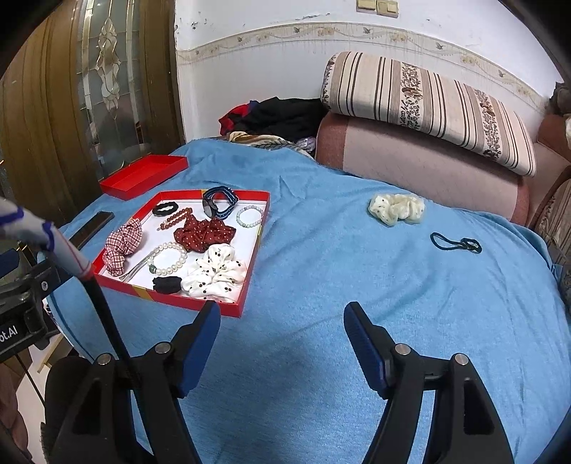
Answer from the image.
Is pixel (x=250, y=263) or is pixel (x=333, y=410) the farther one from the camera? Pixel (x=250, y=263)
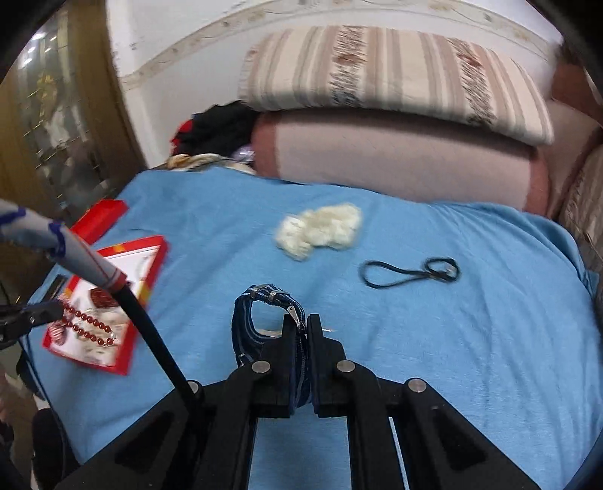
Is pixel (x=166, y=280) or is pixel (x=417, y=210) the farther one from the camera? Pixel (x=417, y=210)
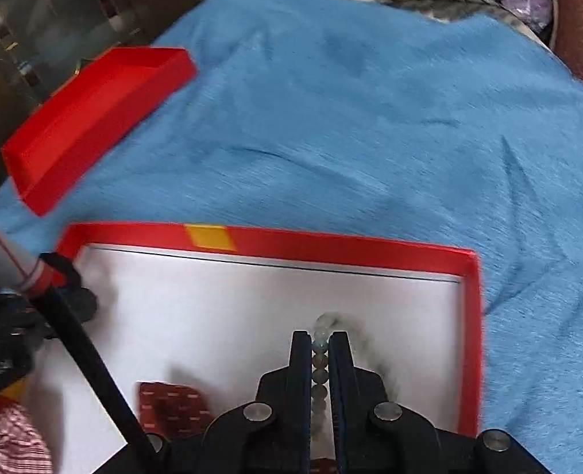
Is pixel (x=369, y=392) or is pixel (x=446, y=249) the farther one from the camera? Pixel (x=446, y=249)
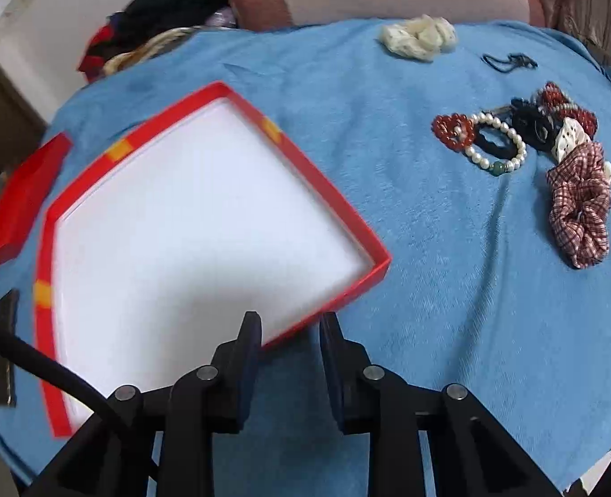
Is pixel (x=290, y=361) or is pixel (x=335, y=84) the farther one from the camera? Pixel (x=335, y=84)
